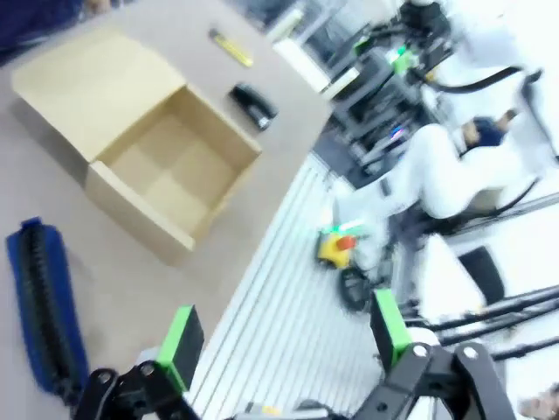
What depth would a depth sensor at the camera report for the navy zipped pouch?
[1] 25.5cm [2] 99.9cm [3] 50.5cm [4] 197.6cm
[1] 25.5cm
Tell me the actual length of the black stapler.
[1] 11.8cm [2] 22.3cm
[1] 11.8cm
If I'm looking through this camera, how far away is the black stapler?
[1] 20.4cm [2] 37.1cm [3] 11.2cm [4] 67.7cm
[4] 67.7cm
